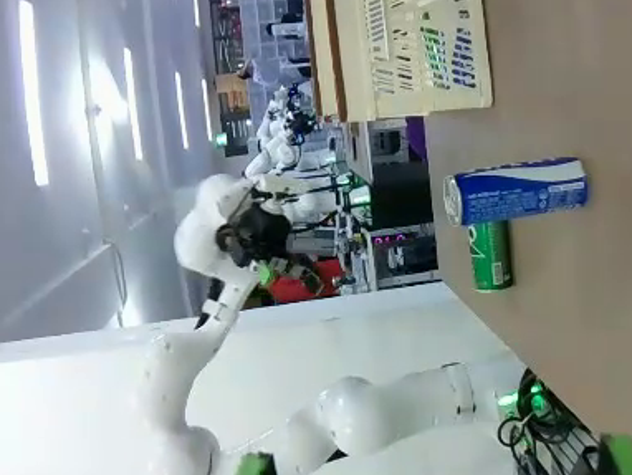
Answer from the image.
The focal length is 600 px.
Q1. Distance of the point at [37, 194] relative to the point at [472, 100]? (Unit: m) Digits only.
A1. 2.62

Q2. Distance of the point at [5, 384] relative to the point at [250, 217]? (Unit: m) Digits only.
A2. 1.42

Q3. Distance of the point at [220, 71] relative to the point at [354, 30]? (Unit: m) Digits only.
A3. 5.31

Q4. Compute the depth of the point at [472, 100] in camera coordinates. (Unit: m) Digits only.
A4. 0.73

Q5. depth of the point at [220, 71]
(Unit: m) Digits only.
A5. 5.73

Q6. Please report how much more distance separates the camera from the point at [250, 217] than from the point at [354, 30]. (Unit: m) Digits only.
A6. 0.26

